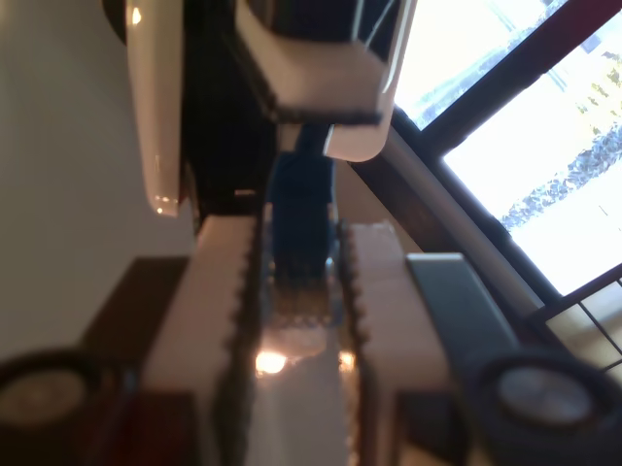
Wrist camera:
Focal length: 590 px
### which one is more distant point (418, 444) or point (466, 138)
(A) point (466, 138)
(B) point (418, 444)
A

### Range to point (180, 354)?
(A) 49 mm
(B) 82 mm
B

### Along the viewing direction, how far away is point (224, 358)?
(A) 55 mm
(B) 80 mm
B

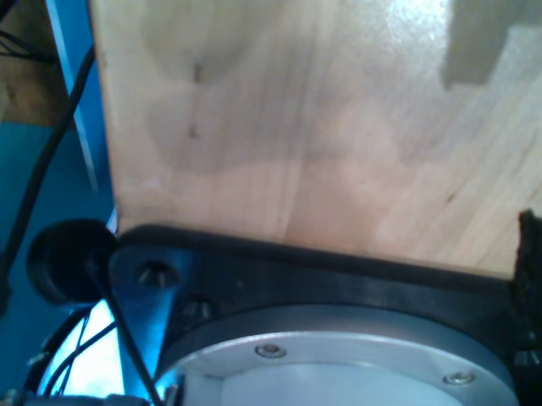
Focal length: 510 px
### Range to point (179, 129)?
(A) 107 mm
(B) 75 mm
A

### Along the viewing direction, how far away is point (88, 157)?
(A) 1074 mm
(B) 563 mm
A

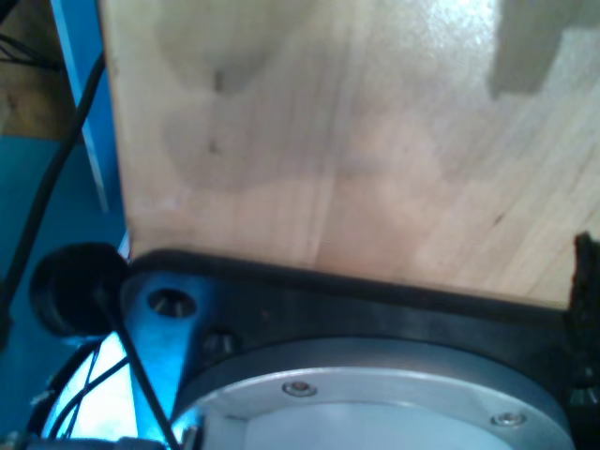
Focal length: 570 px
### Range to point (574, 203)?
(A) 204 mm
(B) 111 mm
(C) 697 mm
(D) 377 mm
B

### Along the viewing direction, how far away is point (32, 16)?
(A) 1040 mm
(B) 1545 mm
A

